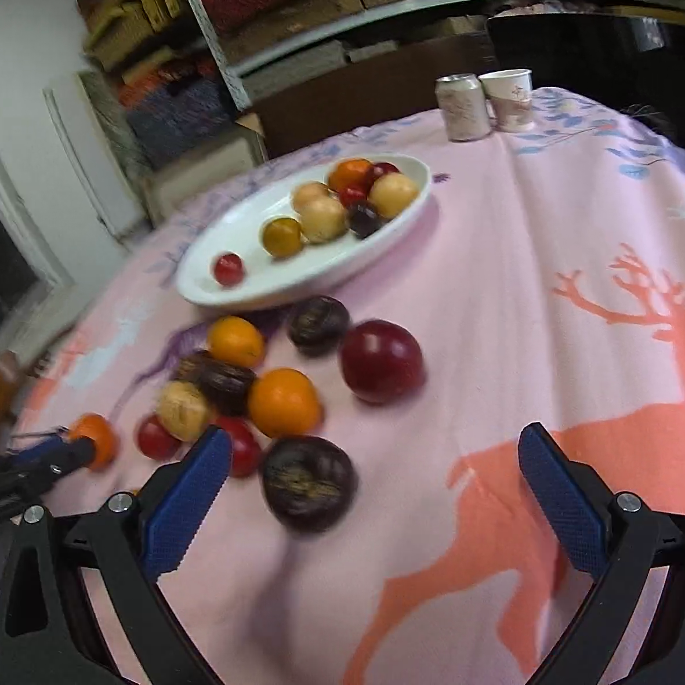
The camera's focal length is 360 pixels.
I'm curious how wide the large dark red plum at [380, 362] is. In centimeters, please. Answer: 3.9 centimeters
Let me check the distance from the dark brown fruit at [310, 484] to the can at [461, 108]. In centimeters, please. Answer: 45.3 centimeters
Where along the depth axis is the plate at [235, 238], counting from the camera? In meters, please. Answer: 0.376 meters
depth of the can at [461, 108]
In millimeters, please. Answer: 392 millimeters
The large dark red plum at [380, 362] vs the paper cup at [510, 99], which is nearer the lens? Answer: the large dark red plum
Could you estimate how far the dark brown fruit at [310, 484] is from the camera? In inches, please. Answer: 5.4 inches
